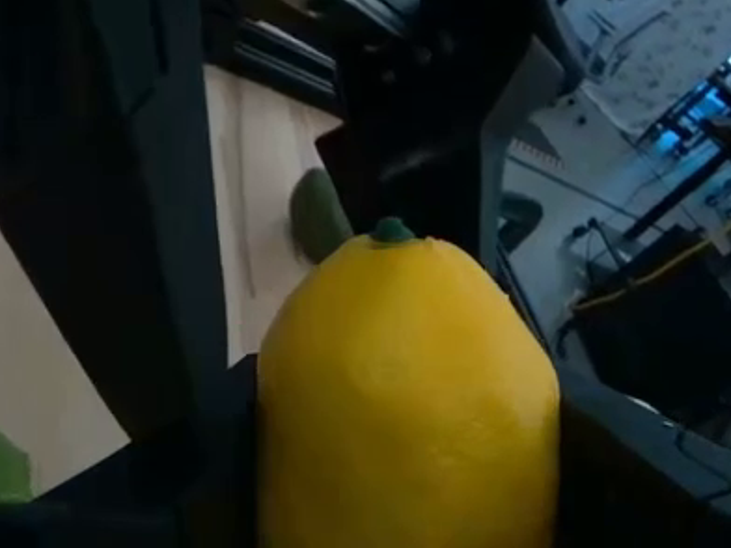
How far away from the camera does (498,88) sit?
0.441 ft

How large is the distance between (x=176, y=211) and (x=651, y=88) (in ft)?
18.67

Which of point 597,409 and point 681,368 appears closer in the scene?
point 597,409

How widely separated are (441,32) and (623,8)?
543.2 centimetres

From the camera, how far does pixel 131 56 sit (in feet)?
0.20

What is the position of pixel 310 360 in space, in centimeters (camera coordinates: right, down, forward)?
(-0.7, 1.1, 7.8)

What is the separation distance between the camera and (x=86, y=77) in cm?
6.1

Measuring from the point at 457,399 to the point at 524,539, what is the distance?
0.02 m

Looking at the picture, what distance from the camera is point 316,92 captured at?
56.9 centimetres

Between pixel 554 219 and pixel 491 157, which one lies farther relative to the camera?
pixel 554 219

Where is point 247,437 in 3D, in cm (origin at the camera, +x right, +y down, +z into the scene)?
(-1.6, 2.3, 8.3)

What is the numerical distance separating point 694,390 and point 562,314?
1.925 ft

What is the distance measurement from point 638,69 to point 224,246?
216.30 inches

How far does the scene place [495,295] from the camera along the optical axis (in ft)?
0.29

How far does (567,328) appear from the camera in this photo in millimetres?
2527

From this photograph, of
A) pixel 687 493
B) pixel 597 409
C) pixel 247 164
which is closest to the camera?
pixel 687 493

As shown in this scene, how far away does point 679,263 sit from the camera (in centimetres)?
220.2

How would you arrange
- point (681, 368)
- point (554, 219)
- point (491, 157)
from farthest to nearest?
1. point (554, 219)
2. point (681, 368)
3. point (491, 157)

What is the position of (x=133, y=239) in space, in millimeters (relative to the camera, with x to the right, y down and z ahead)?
(-25, -4, 64)

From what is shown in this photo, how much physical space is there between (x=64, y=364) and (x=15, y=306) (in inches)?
1.41

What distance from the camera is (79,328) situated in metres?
0.07

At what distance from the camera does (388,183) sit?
0.14 metres

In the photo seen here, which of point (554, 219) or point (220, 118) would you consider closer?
point (220, 118)
